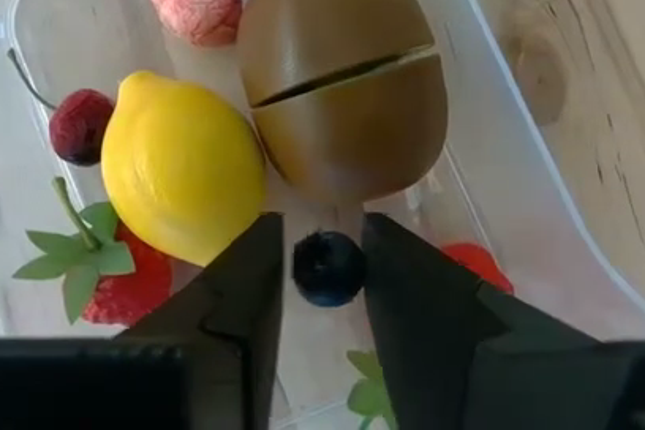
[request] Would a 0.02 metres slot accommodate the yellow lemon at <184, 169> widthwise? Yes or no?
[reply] No
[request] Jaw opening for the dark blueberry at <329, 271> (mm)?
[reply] 14 millimetres
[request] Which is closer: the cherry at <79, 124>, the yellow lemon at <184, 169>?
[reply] The yellow lemon
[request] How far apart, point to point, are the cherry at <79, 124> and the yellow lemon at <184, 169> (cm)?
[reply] 4.5 centimetres
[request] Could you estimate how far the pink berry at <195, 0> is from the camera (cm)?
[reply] 14.3 centimetres
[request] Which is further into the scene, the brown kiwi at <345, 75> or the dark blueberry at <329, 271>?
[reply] The brown kiwi
